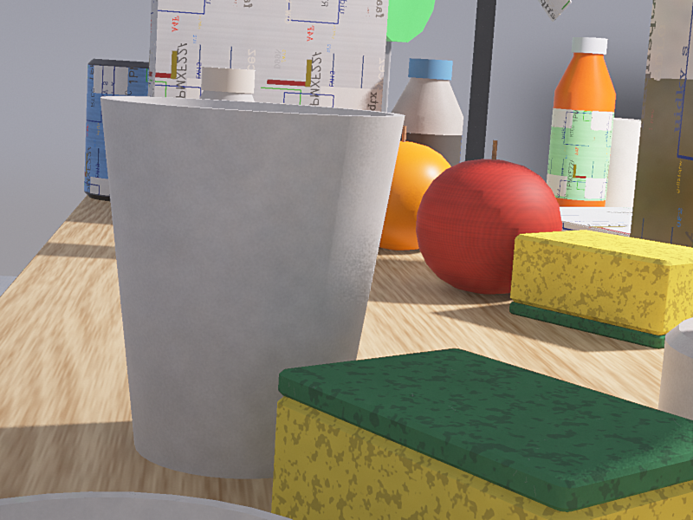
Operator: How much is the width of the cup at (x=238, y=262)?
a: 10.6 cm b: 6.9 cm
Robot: b: 6.9 cm
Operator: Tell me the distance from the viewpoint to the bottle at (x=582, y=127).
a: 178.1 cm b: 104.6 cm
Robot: b: 104.6 cm
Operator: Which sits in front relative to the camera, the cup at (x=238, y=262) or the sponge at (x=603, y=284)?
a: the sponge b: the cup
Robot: b: the cup
